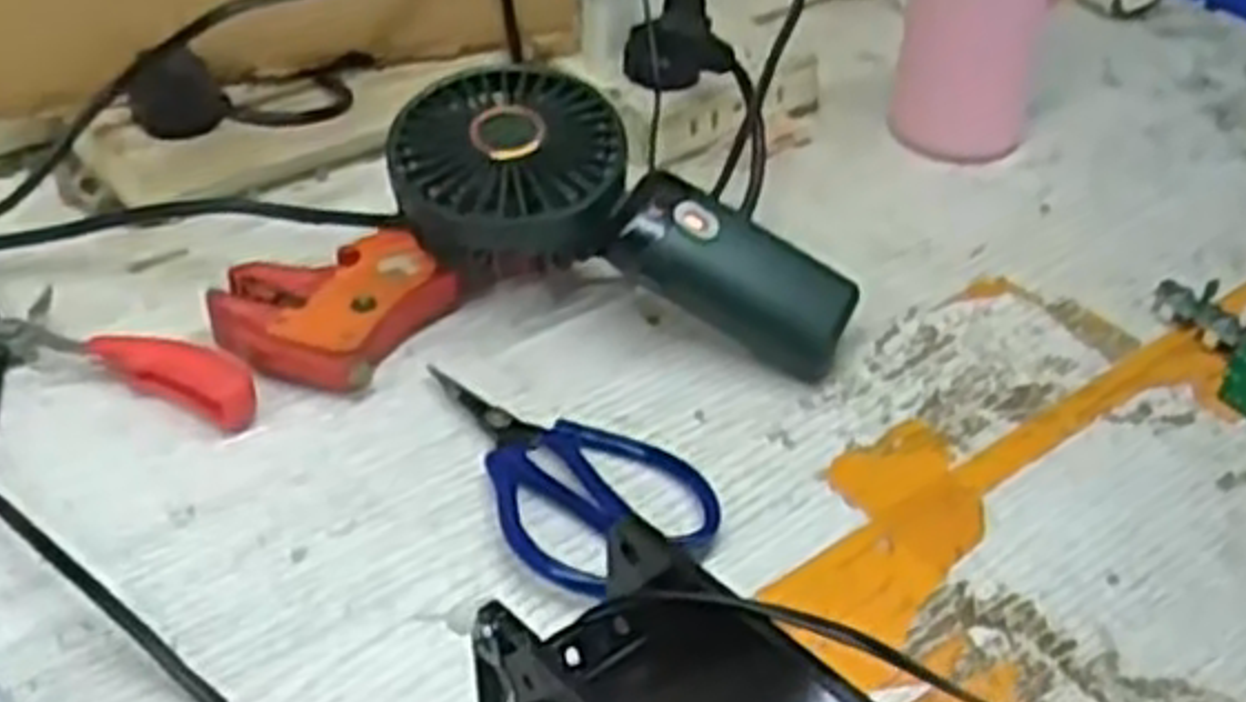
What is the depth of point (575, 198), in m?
0.511
